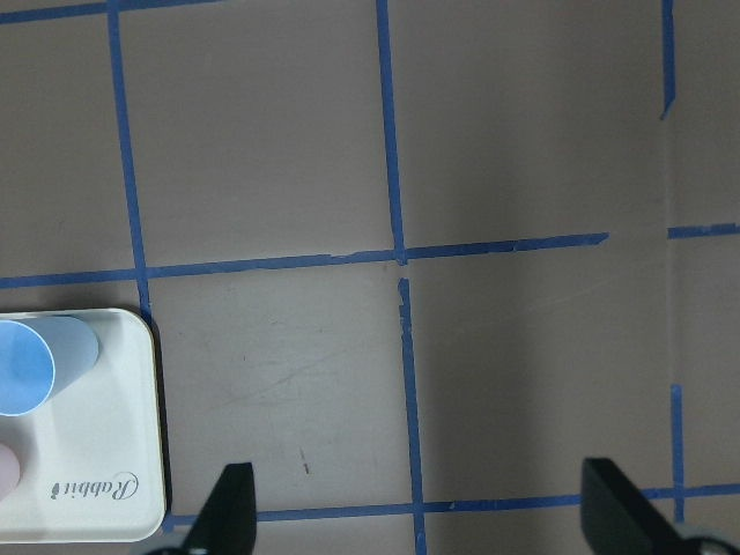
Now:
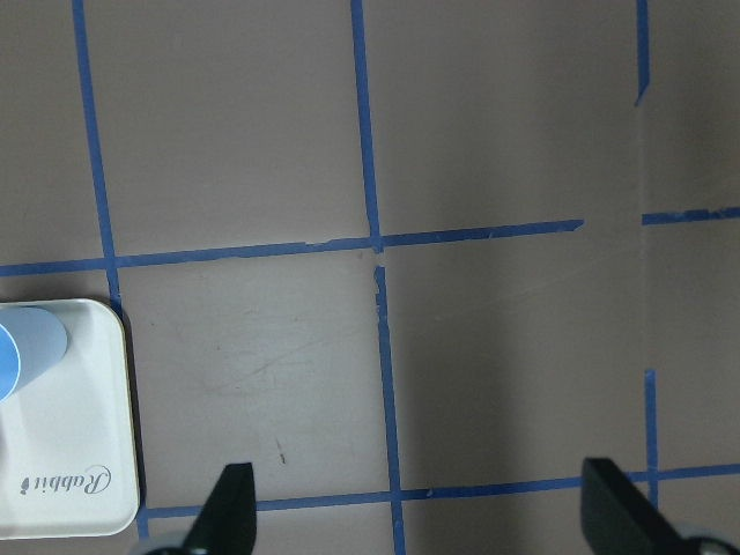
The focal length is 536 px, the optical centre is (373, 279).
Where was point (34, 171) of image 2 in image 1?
[69, 184]
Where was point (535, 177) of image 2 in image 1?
[560, 191]
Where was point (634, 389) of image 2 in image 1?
[660, 404]
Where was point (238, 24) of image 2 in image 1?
[268, 42]
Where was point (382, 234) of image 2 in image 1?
[406, 246]
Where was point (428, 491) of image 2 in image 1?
[450, 504]
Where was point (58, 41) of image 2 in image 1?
[94, 59]
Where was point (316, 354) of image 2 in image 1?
[340, 365]
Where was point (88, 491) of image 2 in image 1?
[116, 497]
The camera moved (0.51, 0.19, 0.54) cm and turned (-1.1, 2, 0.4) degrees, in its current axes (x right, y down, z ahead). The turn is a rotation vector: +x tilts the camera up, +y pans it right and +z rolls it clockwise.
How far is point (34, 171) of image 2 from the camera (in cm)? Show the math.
Same point in image 1: (69, 184)
Lens distortion: small
Corrected for the turn = (69, 184) rotated by (1.1, -2, -0.4) degrees = (42, 173)
Disparity in x = 42 - 34 = 8 px, too small to triangulate
Depth ≈ 47.0 cm
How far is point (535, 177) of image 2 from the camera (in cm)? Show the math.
Same point in image 1: (560, 191)
Lens distortion: small
Corrected for the turn = (560, 191) rotated by (1.1, -2, -0.4) degrees = (539, 180)
Disparity in x = 539 - 535 = 4 px, too small to triangulate
Depth ≈ 47.2 cm
